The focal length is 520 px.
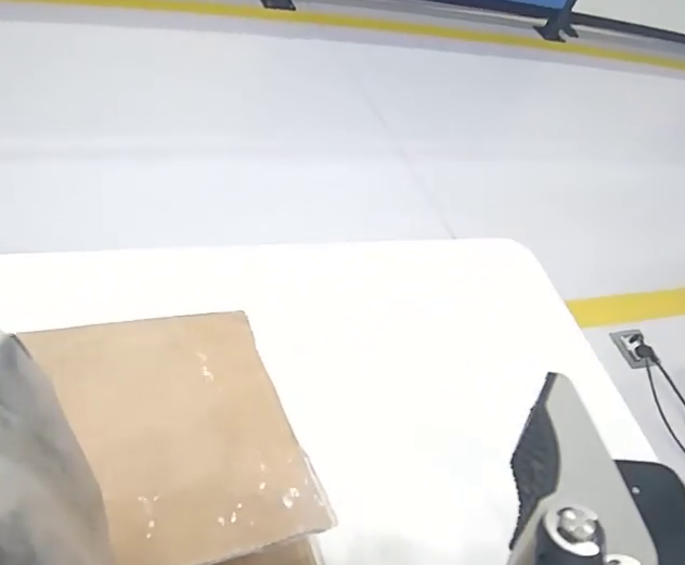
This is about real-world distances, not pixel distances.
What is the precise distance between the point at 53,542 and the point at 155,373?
12.9 centimetres

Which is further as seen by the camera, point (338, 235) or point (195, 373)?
point (338, 235)

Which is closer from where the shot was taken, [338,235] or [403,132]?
[338,235]

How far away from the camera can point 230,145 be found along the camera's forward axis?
1631 millimetres

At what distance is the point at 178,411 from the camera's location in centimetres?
18.5

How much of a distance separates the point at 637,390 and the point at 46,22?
221.0 cm

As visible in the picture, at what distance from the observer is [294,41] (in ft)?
7.148

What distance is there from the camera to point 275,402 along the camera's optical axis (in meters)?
0.195

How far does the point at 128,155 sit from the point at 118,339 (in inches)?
55.89

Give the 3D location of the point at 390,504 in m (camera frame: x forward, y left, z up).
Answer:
(0.366, -0.037, -0.161)

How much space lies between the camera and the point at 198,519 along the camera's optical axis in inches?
5.94

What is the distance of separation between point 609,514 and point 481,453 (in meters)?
0.349

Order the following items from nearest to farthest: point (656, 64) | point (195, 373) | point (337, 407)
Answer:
point (195, 373) < point (337, 407) < point (656, 64)

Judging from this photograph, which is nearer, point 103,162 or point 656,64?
point 103,162

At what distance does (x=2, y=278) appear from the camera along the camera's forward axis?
395 mm

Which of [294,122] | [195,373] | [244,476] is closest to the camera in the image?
[244,476]

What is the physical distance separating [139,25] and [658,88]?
2.560 metres

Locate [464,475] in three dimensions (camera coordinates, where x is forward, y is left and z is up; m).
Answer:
(0.400, -0.096, -0.150)

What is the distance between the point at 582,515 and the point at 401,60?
7.968 ft

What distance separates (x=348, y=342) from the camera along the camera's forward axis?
45.4 centimetres

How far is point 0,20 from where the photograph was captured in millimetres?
1744

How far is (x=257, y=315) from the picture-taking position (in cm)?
44.6

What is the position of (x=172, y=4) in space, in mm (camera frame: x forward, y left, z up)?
(2118, 674, 1101)
